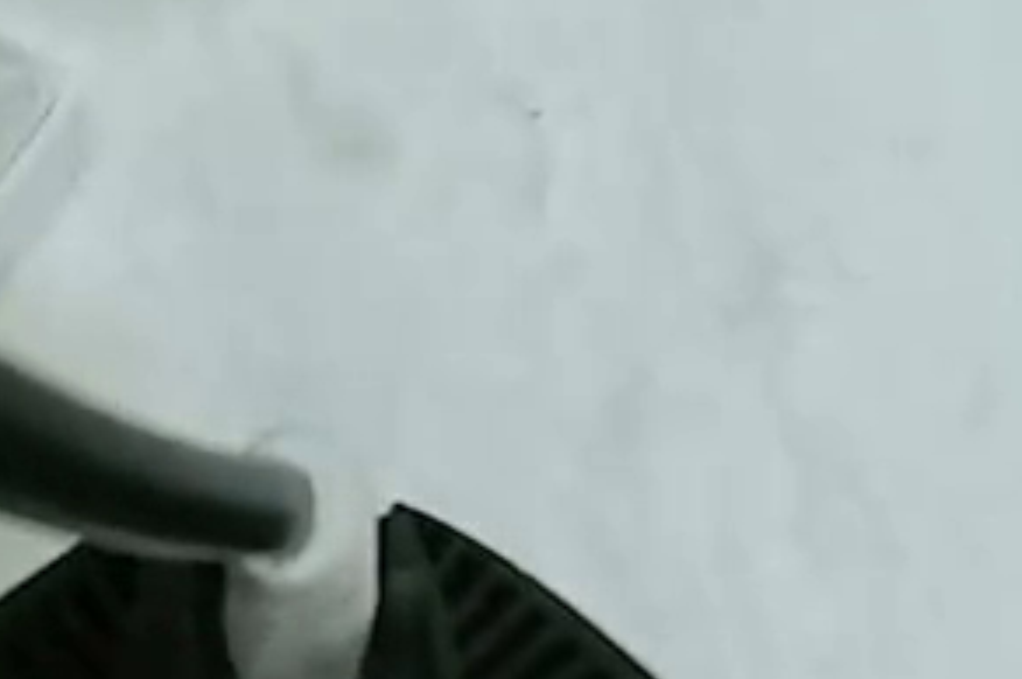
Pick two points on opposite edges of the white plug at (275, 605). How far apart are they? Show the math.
True size ≈ 1.1 cm
Opposite edges: (224, 602), (371, 613)
Apparent size = √((371 − 224)² + (613 − 602)²) = 147 px
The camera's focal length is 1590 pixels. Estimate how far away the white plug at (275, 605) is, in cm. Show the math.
Distance = focal length × true size ÷ apparent size = 1590 × 1.1 ÷ 147 = 11.9 cm
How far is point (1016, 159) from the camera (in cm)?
22.8
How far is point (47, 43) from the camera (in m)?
0.237
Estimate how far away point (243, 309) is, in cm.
22.7
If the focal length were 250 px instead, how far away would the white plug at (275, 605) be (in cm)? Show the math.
Distance = focal length × true size ÷ apparent size = 250 × 1.1 ÷ 147 = 1.9 cm
